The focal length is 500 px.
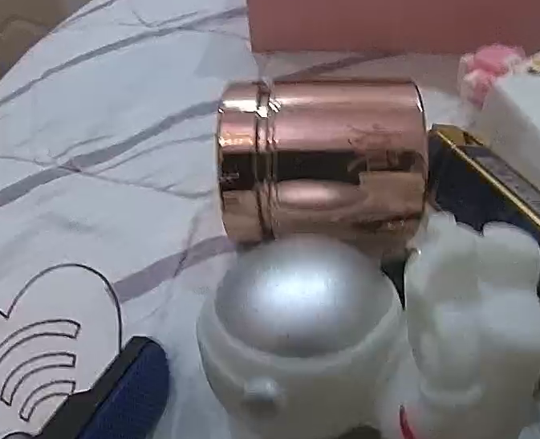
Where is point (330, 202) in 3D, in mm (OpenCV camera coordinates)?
(14, -4, 114)

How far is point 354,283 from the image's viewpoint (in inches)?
3.48

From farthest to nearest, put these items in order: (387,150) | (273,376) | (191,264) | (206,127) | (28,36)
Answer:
(28,36)
(206,127)
(191,264)
(387,150)
(273,376)

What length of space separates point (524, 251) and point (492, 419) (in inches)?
1.25

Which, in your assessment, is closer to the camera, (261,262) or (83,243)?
(261,262)

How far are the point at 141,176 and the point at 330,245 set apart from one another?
81 mm

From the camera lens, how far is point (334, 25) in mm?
187

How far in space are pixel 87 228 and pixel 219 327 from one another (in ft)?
0.246

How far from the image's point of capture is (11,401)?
111mm

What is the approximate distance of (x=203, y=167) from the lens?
0.156 m

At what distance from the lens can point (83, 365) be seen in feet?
0.381

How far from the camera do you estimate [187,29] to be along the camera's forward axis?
0.215m

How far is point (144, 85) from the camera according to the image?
188 millimetres

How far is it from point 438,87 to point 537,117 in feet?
0.210

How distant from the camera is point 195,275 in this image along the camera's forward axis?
0.429ft

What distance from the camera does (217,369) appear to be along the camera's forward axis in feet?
0.281

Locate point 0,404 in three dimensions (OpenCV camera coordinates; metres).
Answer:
(-0.073, 0.048, 0.111)

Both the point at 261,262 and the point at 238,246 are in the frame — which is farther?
the point at 238,246

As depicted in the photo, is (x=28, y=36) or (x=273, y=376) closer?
(x=273, y=376)

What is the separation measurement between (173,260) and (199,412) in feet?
0.143

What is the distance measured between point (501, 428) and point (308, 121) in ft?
0.251

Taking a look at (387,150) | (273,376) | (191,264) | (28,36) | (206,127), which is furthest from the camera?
(28,36)

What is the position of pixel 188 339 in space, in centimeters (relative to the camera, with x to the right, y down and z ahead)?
(-2.1, 2.9, 11.9)
